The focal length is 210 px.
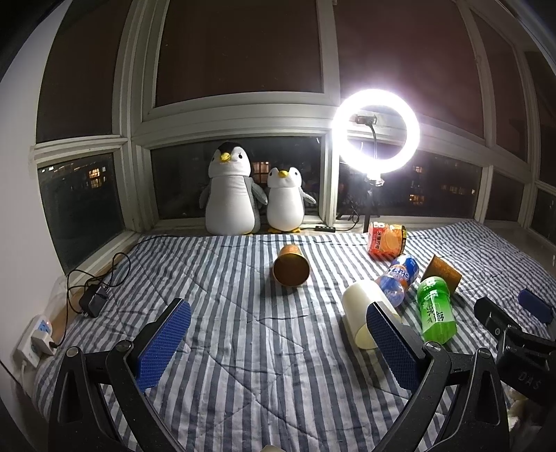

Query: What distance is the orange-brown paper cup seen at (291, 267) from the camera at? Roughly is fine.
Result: 43 centimeters.
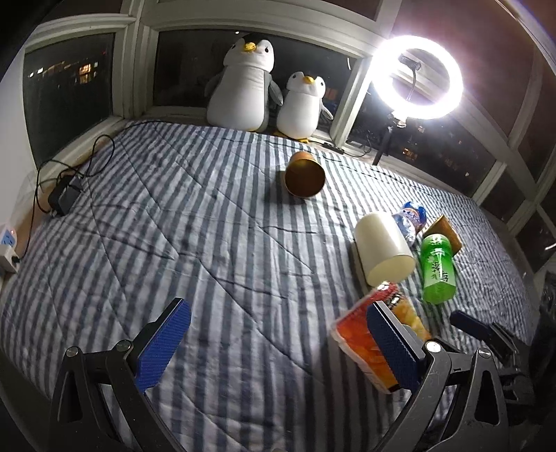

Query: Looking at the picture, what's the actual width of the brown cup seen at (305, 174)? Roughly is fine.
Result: 7 centimeters.
